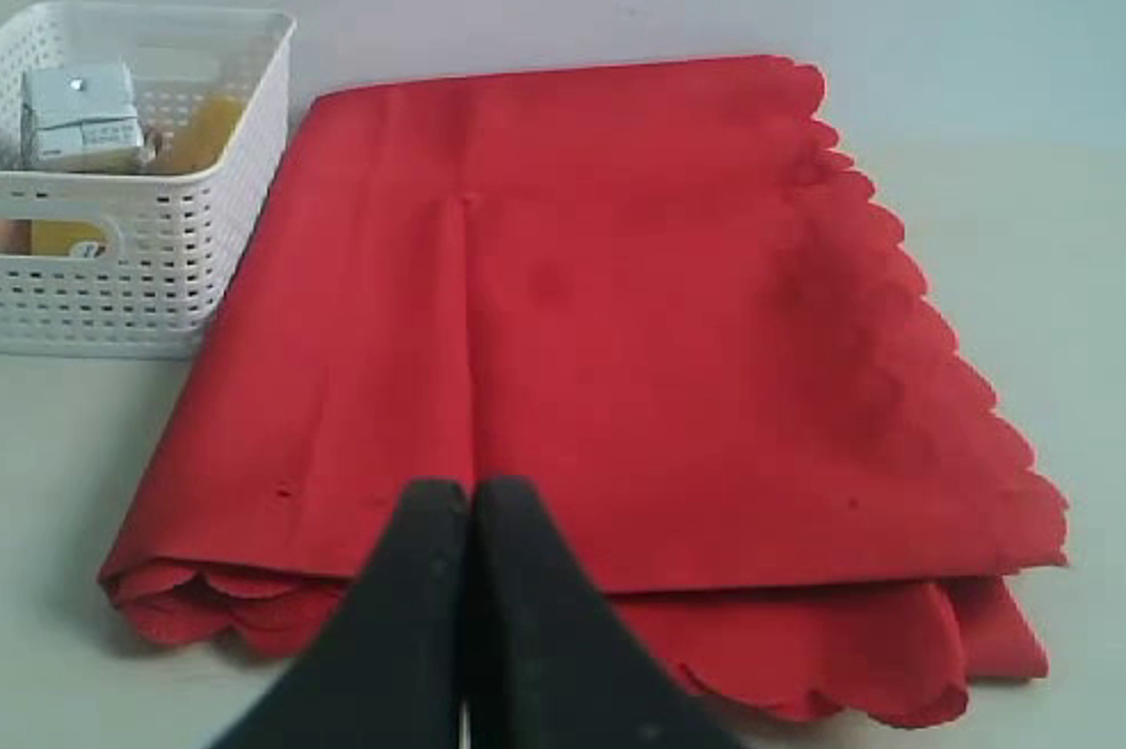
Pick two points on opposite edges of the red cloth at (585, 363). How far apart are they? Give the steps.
Physical size ≈ 31.1 cm
Endpoints: (217, 319), (990, 412)
Size in the image = √((990 - 217)² + (412 - 319)²) = 779 px
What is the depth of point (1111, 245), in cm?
59.4
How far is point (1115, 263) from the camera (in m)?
0.577
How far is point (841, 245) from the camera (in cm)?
53.5
